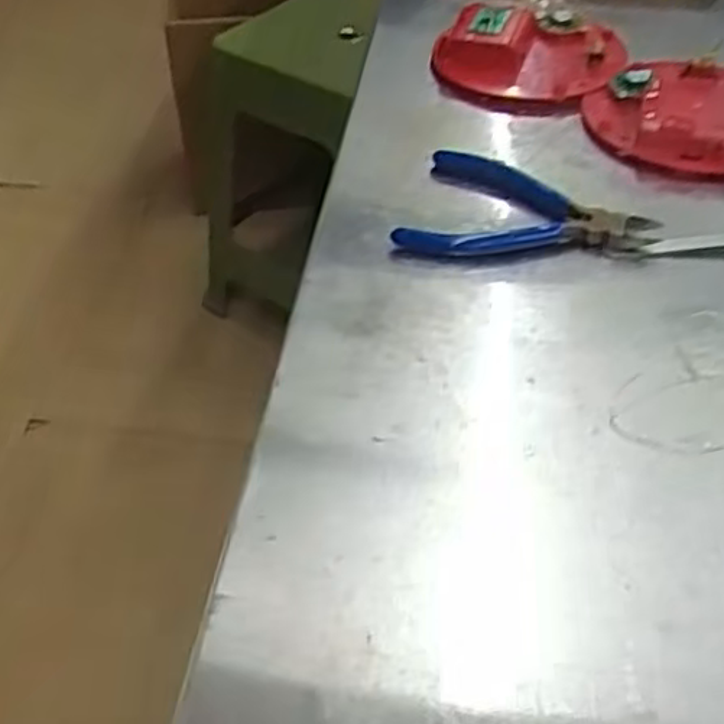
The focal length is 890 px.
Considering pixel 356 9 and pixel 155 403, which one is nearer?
pixel 356 9

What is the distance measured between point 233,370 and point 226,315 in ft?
0.351

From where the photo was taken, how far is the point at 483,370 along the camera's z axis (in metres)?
0.378

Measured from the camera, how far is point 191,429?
4.169 feet

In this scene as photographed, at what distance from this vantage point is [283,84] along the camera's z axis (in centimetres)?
108.2

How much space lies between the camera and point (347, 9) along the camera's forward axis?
107.7 centimetres

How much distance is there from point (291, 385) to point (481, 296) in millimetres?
100

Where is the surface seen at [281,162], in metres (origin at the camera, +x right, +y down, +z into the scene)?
(-0.112, -0.275, 1.211)

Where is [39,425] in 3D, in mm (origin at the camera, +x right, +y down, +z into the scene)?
(-454, 90, 1239)

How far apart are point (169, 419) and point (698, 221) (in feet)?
3.129

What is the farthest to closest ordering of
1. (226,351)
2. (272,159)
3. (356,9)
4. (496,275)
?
(226,351)
(272,159)
(356,9)
(496,275)

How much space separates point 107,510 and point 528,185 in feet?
2.834

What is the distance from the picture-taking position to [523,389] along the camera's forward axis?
0.374 m

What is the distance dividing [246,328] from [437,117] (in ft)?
2.868

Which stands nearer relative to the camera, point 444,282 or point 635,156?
point 444,282

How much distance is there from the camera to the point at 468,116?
1.740 ft

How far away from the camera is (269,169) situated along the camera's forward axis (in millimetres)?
1228

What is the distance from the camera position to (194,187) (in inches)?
56.95

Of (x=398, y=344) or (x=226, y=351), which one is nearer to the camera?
(x=398, y=344)

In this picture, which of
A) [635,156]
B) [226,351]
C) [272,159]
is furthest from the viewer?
[226,351]

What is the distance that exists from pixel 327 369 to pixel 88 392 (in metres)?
1.093

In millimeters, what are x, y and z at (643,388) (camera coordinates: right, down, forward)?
(116, 11, 372)

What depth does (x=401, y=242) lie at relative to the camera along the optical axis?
0.436 meters
